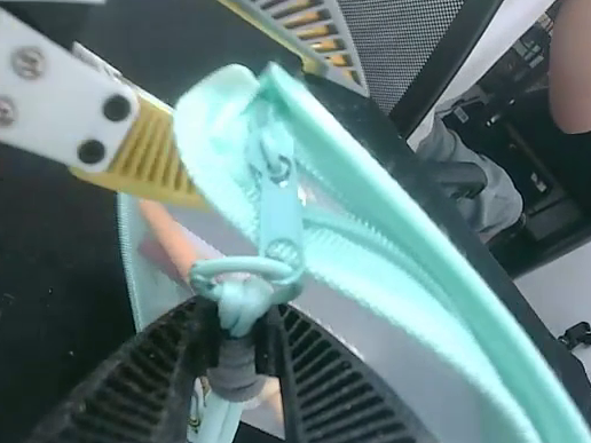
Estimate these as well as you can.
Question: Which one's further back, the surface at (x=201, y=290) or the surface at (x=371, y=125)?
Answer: surface at (x=371, y=125)

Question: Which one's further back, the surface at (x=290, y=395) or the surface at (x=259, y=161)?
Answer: surface at (x=259, y=161)

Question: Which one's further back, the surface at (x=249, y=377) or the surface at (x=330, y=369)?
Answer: surface at (x=249, y=377)

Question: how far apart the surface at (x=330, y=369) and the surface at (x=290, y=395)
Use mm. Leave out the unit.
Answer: 10

